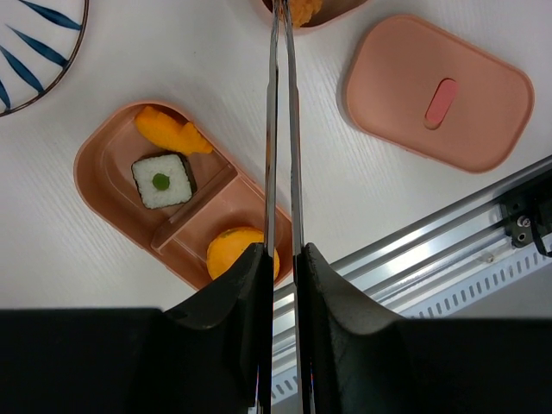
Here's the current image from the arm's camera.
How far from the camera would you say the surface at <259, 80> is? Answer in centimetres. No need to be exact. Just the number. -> 28
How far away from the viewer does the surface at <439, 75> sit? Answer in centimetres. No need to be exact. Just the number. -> 30
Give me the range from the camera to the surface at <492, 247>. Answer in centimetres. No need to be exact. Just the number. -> 38
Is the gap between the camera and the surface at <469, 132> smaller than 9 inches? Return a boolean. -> false
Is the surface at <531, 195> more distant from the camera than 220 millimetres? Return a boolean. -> true
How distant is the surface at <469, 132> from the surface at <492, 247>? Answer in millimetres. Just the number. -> 142
